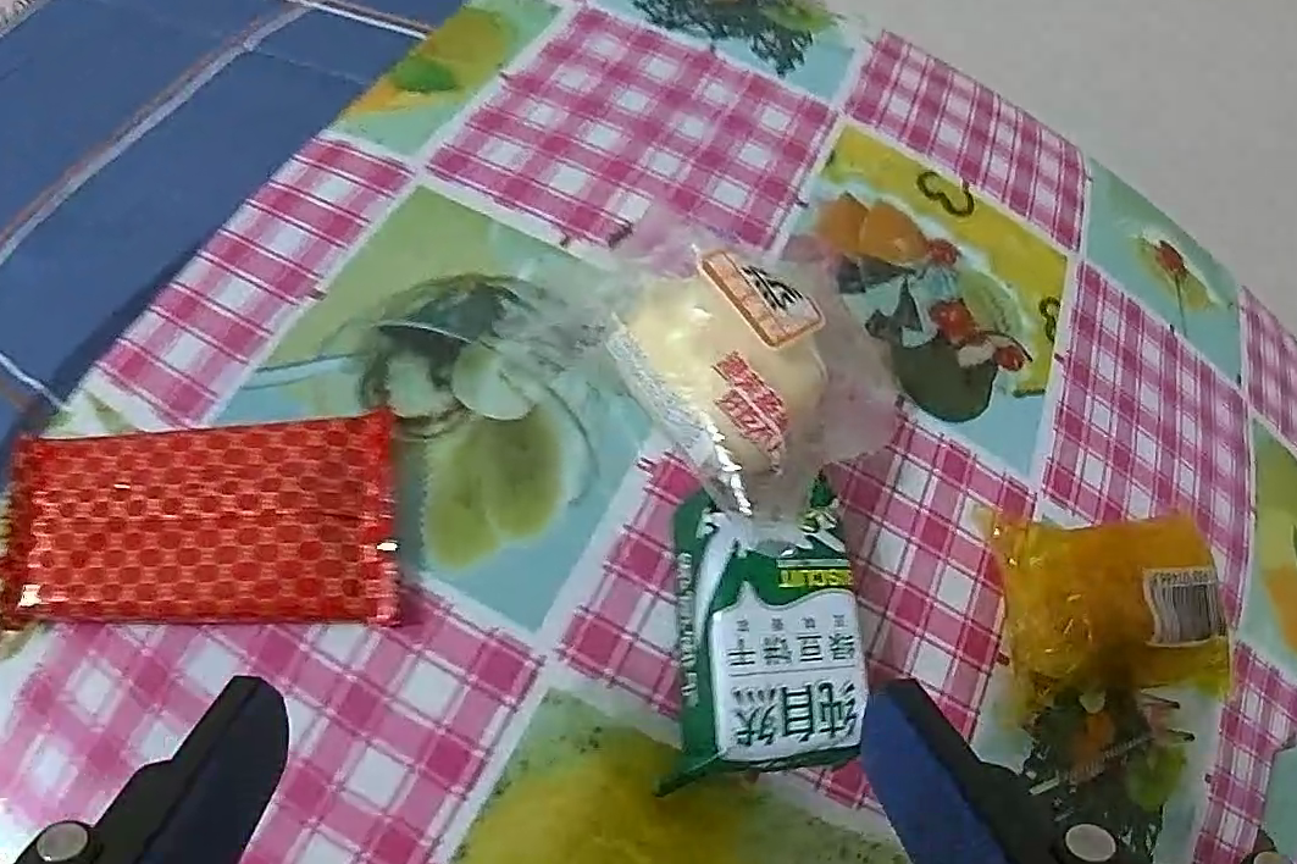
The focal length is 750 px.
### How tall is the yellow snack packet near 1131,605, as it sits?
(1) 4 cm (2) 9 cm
1

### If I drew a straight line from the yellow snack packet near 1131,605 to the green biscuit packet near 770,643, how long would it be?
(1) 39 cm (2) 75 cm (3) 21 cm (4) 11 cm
4

